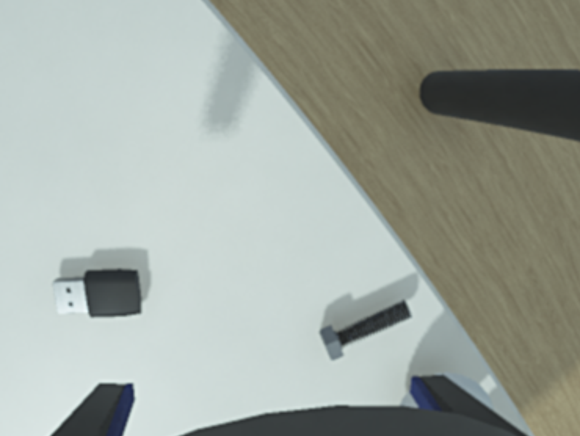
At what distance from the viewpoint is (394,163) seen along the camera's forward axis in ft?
3.47

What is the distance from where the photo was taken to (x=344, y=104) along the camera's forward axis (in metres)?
1.02

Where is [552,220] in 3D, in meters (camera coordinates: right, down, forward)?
(0.607, 0.001, 1.141)

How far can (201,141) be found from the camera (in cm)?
17.6

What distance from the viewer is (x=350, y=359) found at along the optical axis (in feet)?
0.67

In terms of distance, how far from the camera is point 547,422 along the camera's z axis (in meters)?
1.29

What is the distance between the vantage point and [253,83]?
17.3 centimetres

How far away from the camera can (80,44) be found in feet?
0.53

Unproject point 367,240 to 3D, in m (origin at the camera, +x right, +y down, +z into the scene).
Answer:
(0.028, 0.008, 0.192)

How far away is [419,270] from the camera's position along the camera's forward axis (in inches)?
7.82
